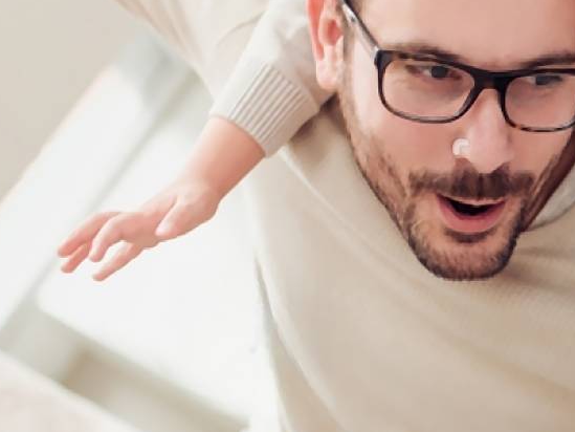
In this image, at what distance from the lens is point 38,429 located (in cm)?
142

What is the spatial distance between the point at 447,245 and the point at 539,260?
0.07 metres

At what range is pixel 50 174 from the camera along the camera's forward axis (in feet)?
5.30

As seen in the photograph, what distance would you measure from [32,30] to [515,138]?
0.93m

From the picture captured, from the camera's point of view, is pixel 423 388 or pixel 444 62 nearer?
pixel 444 62

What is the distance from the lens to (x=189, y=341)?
5.17ft

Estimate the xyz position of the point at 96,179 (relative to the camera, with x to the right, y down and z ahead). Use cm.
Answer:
(-24, -5, 166)

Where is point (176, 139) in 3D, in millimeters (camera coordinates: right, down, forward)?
(-145, -100, 1693)

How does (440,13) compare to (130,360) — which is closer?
(440,13)

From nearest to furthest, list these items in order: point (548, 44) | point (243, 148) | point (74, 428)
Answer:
point (548, 44) → point (243, 148) → point (74, 428)

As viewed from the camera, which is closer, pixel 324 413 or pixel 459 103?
pixel 459 103

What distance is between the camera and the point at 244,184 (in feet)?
3.52

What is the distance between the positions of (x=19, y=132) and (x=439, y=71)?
87 cm

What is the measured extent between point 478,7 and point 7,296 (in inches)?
37.6

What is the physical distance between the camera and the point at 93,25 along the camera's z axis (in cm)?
164

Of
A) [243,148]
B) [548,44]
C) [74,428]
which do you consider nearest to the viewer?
[548,44]

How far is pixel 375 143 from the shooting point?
0.89 meters

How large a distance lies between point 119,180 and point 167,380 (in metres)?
0.27

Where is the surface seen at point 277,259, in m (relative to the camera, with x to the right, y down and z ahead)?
(-0.01, 0.04, 1.04)

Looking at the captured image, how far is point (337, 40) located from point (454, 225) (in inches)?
6.2

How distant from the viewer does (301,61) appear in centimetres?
96

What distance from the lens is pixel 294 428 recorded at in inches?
42.7

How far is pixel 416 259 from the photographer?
0.94 m
